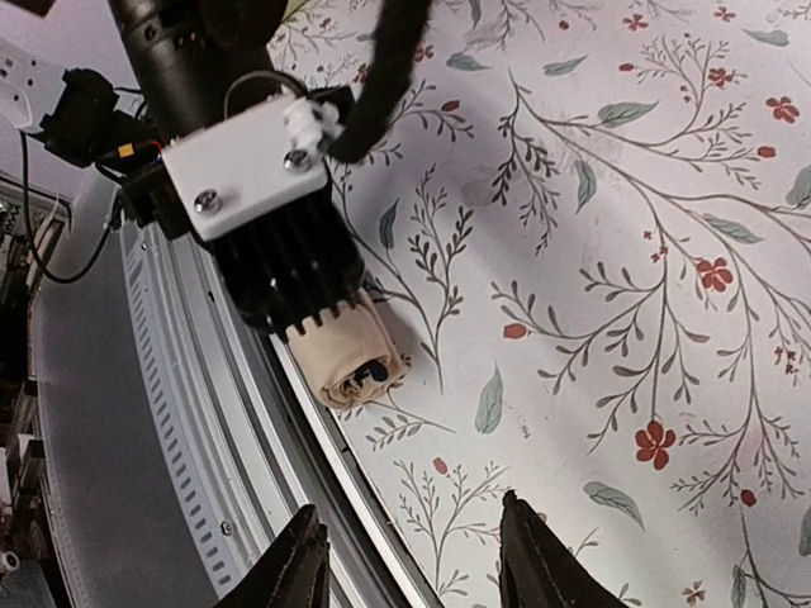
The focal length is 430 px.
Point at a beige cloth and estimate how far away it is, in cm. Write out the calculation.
Pixel: (336, 348)
Endpoints: (304, 377), (386, 334)
Size in pixels = √((386 − 304)² + (377 − 334)²) = 93 px
True size ≈ 4.2 cm
Distance = focal length × true size / size in pixels = 430 × 4.2 / 93 = 19.4 cm
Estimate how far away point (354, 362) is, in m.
0.179
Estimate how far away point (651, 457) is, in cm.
14.5
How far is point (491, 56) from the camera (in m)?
0.222
